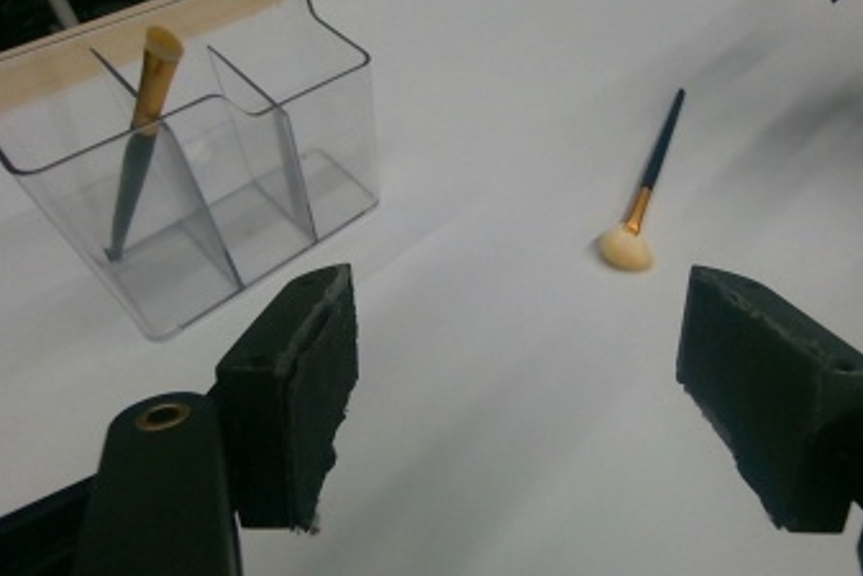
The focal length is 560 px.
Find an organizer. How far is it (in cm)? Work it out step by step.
Location: (262, 172)
Edges: (49, 215), (337, 33)
Apparent span = sqrt((337 - 49)^2 + (215 - 33)^2) = 341 px
Real span ≈ 12.9 cm
Depth = focal length * real span / apparent span = 560 * 12.9 / 341 = 21.2 cm
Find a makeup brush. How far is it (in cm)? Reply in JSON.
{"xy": [623, 249], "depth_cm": 27.7}
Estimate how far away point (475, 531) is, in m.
0.206
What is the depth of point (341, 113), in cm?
23.0
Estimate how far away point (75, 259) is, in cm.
26.1
